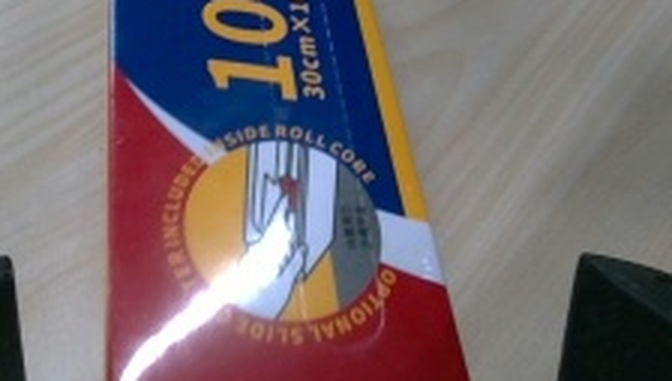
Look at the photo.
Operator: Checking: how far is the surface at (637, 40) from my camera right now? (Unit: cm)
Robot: Roughly 24 centimetres from the viewpoint.
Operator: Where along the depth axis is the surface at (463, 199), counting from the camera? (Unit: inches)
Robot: Looks like 7 inches.
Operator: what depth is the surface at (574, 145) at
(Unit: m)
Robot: 0.21 metres.
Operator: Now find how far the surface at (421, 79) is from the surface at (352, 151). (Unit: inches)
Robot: My estimate is 4 inches.
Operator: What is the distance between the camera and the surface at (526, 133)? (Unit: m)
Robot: About 0.20 metres from the camera.
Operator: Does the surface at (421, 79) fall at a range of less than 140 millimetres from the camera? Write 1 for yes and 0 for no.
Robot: 0
